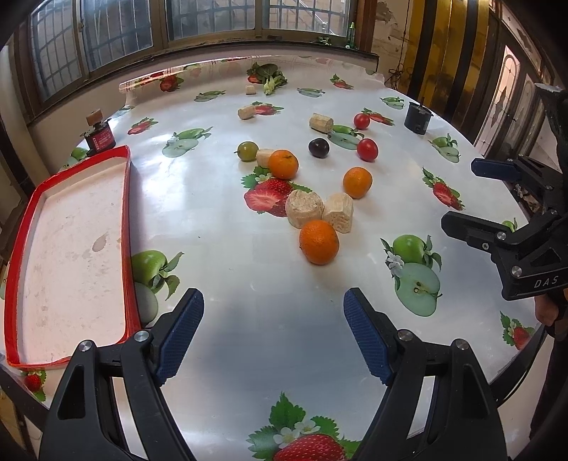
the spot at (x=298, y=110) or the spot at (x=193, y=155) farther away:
the spot at (x=298, y=110)
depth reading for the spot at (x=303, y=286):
17.5 cm
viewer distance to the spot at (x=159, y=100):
48.0 cm
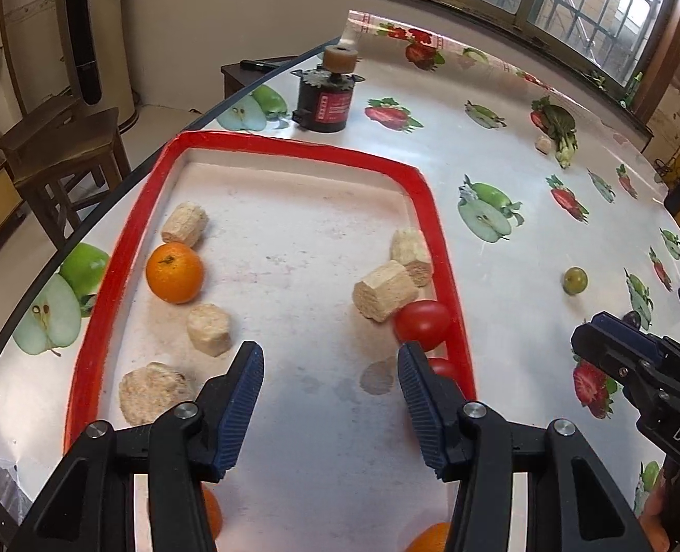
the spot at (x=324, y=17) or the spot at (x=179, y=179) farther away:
the spot at (x=324, y=17)
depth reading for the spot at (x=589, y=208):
35.7 cm
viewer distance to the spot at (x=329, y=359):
17.9 cm
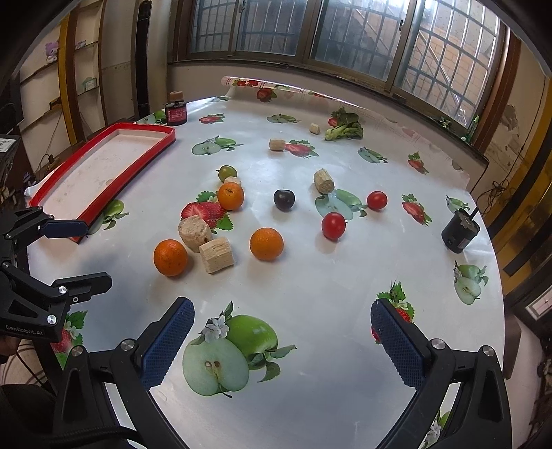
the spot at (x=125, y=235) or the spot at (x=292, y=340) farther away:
the spot at (x=125, y=235)
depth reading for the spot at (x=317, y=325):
19.1 cm
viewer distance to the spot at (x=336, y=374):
16.1 cm
